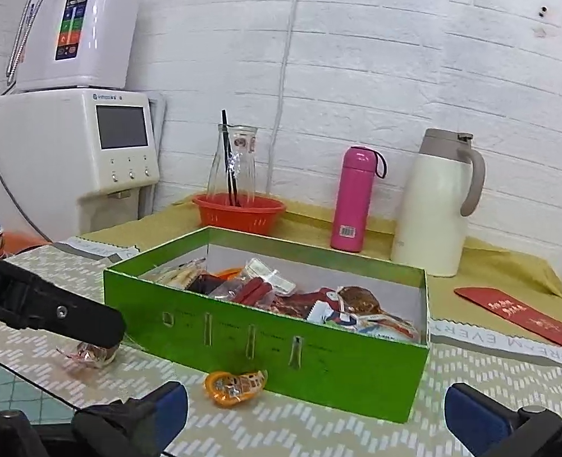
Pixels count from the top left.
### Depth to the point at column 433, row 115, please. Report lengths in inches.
30.9 inches.

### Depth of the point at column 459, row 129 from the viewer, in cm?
77.3 centimeters.

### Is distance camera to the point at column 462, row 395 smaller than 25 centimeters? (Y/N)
Y.

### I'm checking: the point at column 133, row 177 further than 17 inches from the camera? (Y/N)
Y.

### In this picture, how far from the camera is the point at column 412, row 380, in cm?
27.9 centimeters.

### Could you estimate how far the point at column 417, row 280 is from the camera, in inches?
18.5 inches.

